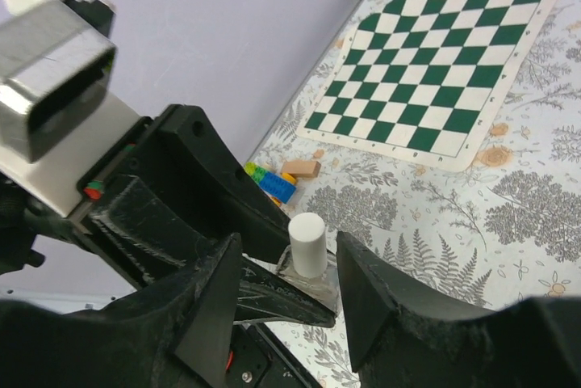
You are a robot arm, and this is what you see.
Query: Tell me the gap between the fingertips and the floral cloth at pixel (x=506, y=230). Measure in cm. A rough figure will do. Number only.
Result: 33
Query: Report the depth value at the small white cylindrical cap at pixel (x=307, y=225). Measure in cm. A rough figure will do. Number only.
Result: 15
